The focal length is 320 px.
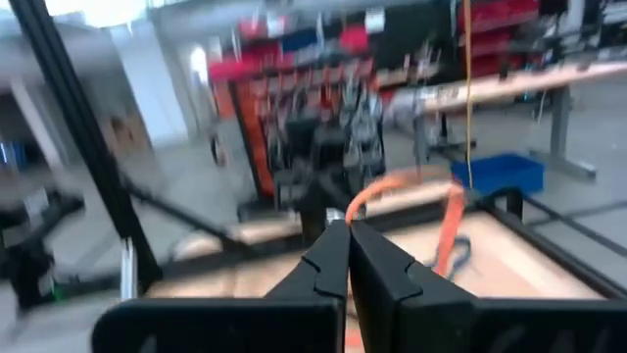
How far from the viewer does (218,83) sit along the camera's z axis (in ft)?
7.65

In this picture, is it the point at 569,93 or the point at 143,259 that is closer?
the point at 143,259

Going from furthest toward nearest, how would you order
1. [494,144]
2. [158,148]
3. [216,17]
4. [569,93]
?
[158,148] → [216,17] → [494,144] → [569,93]

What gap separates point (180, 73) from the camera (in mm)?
4546

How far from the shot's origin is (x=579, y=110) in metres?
3.75

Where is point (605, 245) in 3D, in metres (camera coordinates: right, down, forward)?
(1.521, 0.356, 1.637)

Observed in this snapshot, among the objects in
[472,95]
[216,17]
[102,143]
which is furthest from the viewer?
[216,17]

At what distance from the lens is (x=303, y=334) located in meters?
0.04

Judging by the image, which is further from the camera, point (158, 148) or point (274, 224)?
point (158, 148)

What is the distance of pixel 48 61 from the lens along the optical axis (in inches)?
20.41

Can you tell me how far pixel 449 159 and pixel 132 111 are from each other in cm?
427.0

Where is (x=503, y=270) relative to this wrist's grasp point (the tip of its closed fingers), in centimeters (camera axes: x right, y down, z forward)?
(29.4, 13.1, 39.8)

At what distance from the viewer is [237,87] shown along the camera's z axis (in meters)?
2.31

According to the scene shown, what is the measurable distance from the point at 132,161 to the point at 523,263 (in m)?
5.52

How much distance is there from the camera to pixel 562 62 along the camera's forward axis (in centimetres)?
279.9

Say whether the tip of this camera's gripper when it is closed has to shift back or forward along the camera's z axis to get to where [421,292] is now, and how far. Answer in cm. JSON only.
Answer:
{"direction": "back", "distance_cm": 5.0}

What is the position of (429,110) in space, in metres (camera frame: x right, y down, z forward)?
(0.776, -0.453, 2.131)

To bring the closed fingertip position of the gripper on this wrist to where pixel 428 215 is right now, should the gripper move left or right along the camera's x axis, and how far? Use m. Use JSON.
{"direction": "right", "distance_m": 0.233}

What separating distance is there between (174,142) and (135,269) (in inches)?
190.19

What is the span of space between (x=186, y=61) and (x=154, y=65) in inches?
18.20

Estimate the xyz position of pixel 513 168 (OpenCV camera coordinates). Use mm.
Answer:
(1465, -68, 2311)

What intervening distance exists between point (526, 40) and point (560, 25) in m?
0.91

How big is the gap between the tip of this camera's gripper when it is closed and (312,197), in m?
0.36

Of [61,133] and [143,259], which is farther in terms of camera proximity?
[61,133]

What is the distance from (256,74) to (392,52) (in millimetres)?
2361

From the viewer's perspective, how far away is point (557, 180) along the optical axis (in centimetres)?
234.4

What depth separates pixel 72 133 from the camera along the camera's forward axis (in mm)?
553
